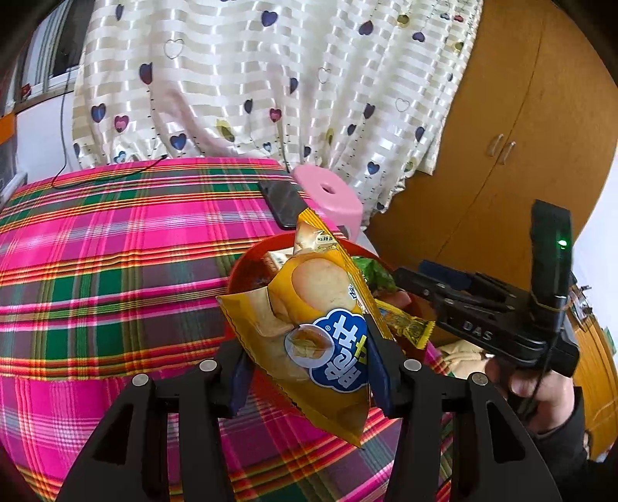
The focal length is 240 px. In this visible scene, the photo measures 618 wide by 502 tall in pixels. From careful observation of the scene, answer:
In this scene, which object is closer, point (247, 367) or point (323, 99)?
point (247, 367)

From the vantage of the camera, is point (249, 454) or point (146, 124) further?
point (146, 124)

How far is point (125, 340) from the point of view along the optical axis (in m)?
0.17

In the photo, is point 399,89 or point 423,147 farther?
point 423,147

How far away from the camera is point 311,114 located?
0.64 meters

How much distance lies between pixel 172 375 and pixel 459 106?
1.09 metres

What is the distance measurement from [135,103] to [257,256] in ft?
1.87

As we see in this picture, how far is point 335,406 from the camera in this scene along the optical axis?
3.51 inches

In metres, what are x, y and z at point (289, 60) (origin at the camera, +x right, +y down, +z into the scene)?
(-0.051, -0.555, 0.487)

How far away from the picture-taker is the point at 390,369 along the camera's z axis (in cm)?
7.6

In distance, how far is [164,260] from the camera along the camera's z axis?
0.26 meters

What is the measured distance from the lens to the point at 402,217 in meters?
0.98

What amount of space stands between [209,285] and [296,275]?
189mm

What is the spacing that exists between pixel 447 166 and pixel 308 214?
0.89 m

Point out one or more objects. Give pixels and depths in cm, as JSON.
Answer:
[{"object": "yellow bun packet", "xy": [321, 321], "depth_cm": 9.3}, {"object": "plaid tablecloth", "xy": [116, 270], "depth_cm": 22.2}, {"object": "red bowl", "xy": [241, 270], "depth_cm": 22.8}]

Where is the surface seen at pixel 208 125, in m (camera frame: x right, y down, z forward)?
(-0.242, -0.329, 0.482)

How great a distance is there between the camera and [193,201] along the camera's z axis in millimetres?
367

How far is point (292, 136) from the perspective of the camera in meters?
0.69
